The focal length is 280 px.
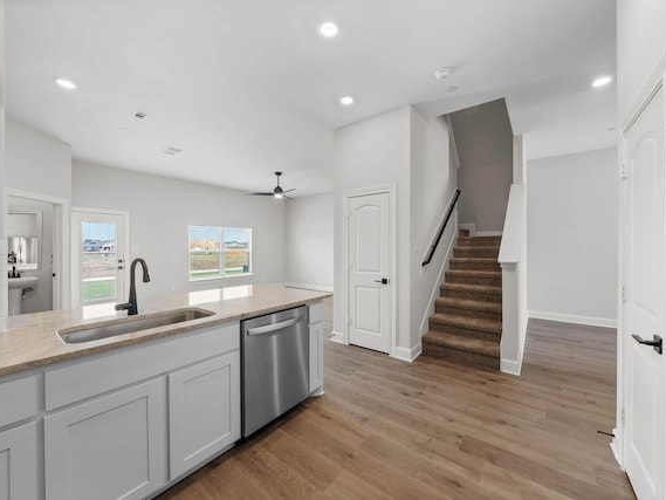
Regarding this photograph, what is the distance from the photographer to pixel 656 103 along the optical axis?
4.03 ft

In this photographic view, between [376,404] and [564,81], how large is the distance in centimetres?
367

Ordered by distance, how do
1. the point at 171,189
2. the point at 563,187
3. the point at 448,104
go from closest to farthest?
the point at 448,104 < the point at 563,187 < the point at 171,189

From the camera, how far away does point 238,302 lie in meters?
2.23

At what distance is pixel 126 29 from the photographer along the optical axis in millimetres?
2208

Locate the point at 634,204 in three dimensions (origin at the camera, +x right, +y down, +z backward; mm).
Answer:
(1636, -247, -1460)

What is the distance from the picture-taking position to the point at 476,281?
405 centimetres

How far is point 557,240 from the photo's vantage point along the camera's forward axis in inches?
190

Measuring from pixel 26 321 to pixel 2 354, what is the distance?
2.20 feet

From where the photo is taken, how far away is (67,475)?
1.22m

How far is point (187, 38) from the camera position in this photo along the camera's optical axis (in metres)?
2.28

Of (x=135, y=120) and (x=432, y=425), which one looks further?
(x=135, y=120)

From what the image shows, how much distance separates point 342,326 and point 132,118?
3857 mm

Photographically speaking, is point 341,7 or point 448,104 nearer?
point 341,7

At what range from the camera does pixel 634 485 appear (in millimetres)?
1482

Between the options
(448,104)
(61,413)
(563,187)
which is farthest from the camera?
(563,187)

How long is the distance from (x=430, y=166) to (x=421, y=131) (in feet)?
1.75

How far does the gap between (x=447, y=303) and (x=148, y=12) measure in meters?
4.15

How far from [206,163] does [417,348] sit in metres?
5.04

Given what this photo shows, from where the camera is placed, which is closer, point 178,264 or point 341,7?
point 341,7

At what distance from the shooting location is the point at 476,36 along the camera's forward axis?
220 cm

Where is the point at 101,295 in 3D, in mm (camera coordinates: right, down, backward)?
(-4702, 928, -5928)

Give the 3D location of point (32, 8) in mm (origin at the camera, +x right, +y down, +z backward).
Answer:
(-2072, -1668, -2028)
